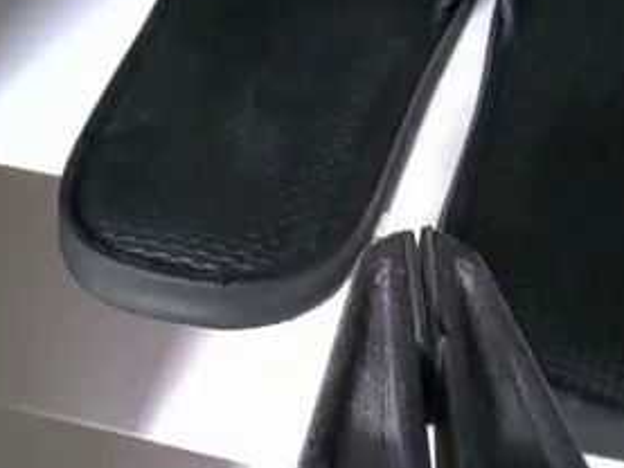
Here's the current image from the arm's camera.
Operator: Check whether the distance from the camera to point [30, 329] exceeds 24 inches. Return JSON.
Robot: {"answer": false}
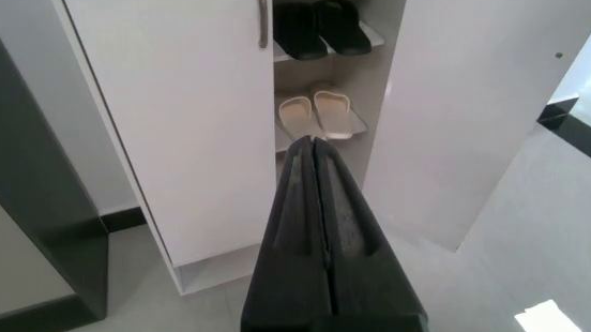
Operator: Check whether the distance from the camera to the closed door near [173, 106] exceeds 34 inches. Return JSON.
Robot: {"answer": false}
